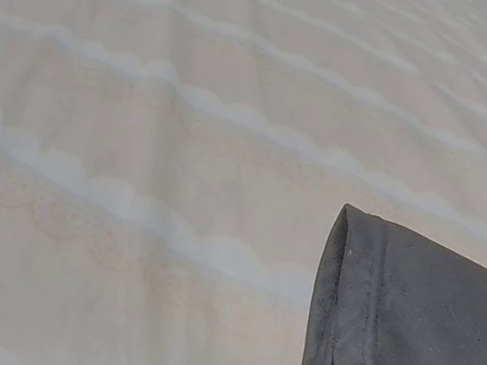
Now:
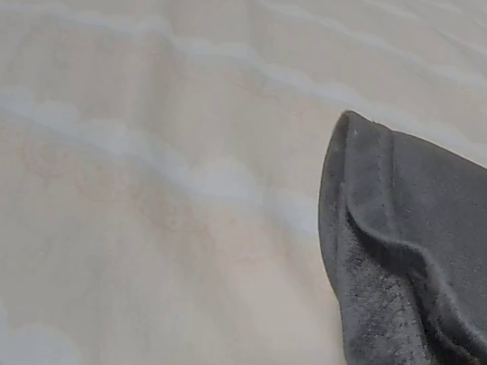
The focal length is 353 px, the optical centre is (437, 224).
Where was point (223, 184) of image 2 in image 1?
[229, 260]
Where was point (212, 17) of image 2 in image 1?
[217, 63]
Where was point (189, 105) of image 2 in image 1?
[196, 171]
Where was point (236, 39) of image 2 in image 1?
[239, 93]
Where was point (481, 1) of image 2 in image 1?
[477, 46]
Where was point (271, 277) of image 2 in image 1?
[275, 355]
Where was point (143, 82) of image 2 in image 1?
[150, 139]
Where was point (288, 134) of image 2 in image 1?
[289, 207]
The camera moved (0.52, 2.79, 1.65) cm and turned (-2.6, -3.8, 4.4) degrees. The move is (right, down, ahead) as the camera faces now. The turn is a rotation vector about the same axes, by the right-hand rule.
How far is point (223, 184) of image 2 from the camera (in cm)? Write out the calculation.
Same point in image 1: (229, 260)
Lens distortion: too large to triangulate
Depth ≈ 11.1 cm
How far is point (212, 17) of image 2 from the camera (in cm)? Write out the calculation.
Same point in image 1: (217, 63)
Lens distortion: too large to triangulate
Depth ≈ 16.9 cm
